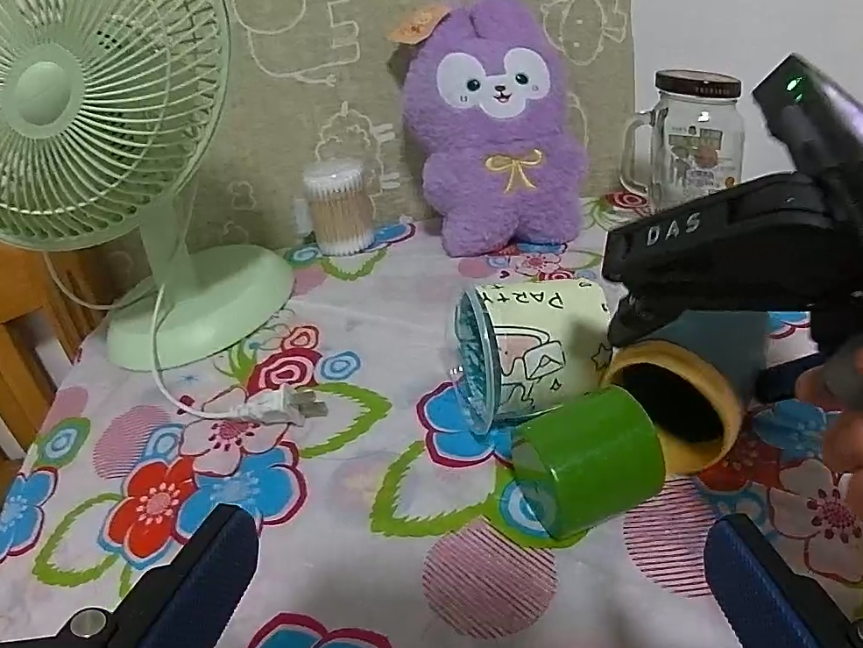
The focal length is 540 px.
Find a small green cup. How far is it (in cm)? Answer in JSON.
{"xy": [586, 461], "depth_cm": 19.1}
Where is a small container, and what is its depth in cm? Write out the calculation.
Pixel: (338, 200)
Edges: (309, 213), (370, 200)
Size in the image = sqrt((370 - 309)^2 + (213 - 200)^2) = 62 px
Real size: about 5.5 cm
Distance from the camera = focal length * real size / size in the image = 540 * 5.5 / 62 = 47.9 cm
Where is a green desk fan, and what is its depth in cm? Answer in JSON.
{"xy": [75, 57], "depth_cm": 19.1}
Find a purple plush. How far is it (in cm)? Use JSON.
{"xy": [484, 89], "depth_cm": 38.3}
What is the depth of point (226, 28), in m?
0.243
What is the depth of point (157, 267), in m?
0.367
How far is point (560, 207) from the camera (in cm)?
42.4
